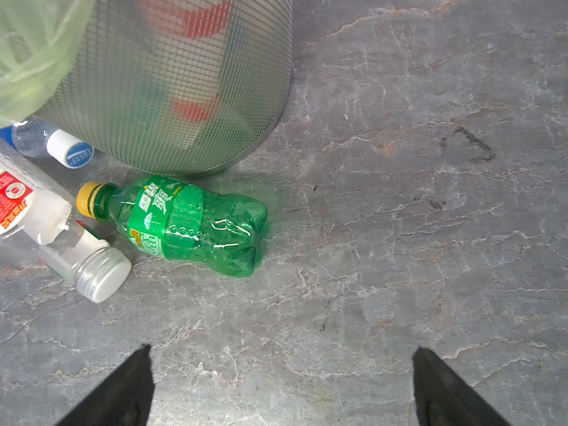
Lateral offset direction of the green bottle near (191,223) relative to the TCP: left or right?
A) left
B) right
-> A)
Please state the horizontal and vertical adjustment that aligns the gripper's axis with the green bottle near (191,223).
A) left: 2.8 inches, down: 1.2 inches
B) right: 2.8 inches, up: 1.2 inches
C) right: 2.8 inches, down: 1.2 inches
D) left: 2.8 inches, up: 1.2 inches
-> A)
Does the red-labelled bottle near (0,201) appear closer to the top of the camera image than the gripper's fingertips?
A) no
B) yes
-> B)
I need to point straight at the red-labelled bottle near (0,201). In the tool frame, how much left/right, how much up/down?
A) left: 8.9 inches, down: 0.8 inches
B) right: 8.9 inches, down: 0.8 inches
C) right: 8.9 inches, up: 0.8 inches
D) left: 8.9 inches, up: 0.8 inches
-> A)
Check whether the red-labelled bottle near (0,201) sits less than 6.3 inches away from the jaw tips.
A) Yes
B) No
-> B)
